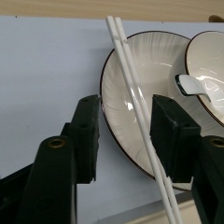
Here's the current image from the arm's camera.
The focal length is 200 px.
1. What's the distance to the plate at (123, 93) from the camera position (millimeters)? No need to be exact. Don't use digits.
Two hundred twenty-two millimetres
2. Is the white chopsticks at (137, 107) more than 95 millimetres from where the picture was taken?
Yes
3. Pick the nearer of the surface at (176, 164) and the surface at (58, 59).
The surface at (176, 164)
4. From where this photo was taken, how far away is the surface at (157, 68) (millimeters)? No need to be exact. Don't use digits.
Two hundred fifty millimetres
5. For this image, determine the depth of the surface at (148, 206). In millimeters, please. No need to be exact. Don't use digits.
One hundred ninety millimetres
